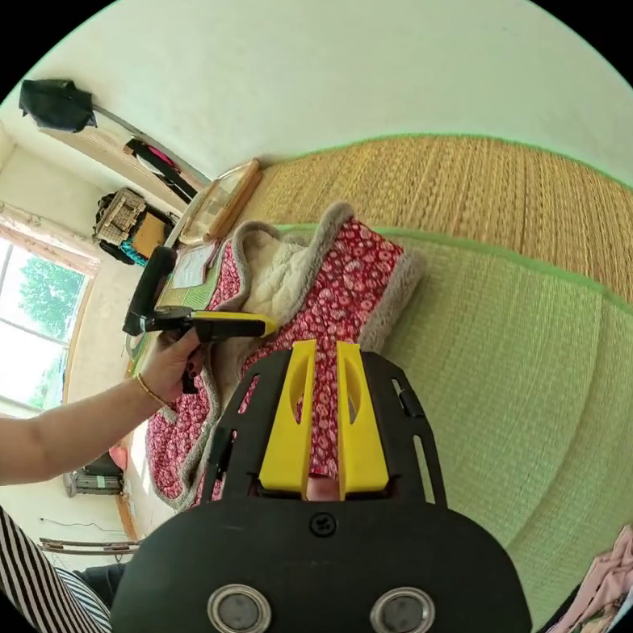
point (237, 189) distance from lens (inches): 26.8
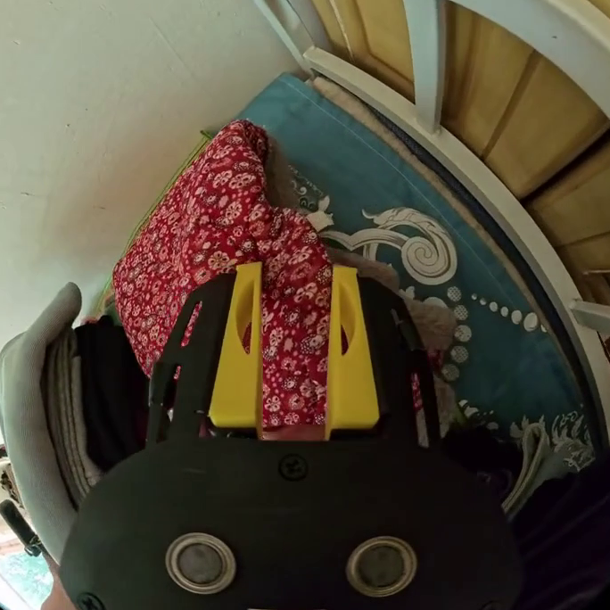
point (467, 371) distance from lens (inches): 11.9
